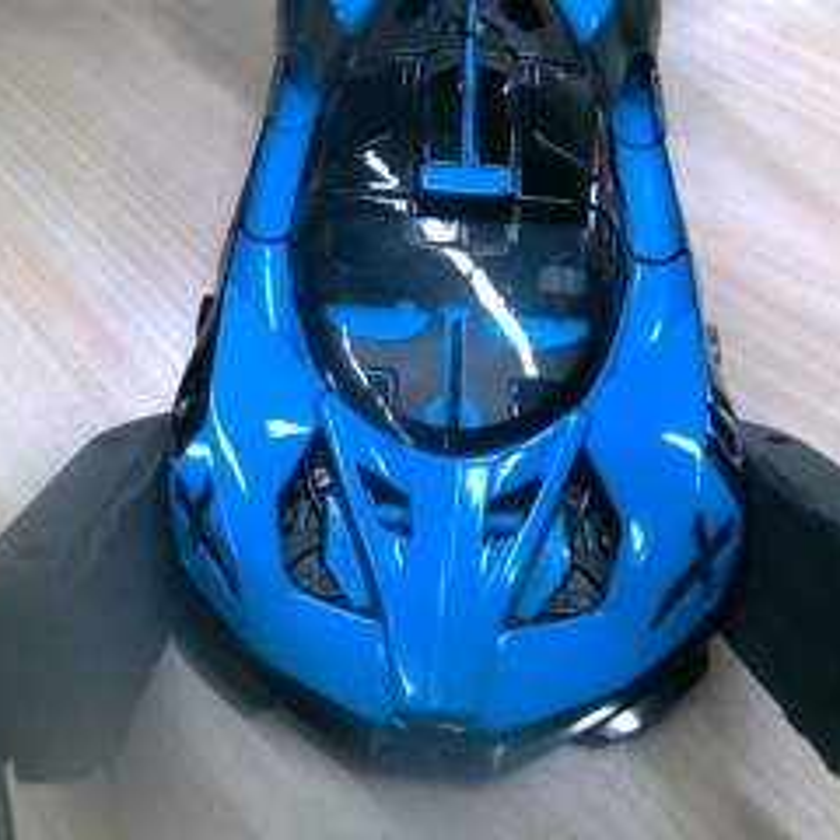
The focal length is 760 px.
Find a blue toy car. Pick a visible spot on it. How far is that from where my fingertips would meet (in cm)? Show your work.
Where the fingertips would meet: at (426, 463), depth ≈ 11.2 cm
Blue toy car: at (453, 495), depth ≈ 8.6 cm
Forward = object depth - fingertip depth = 8.6 - 11.2 = -2.6 cm
Right of the fingertips ≈ 0.1 cm
Down from the fingertips ≈ 0.2 cm
Straight-line distance = sqrt(forward^2 + right^2 + down^2) = sqrt((-2.6)^2 + 0.1^2 + 0.2^2) = 2.6 cm
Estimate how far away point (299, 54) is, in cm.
11.2
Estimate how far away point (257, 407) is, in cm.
8.7
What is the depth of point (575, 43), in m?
0.10
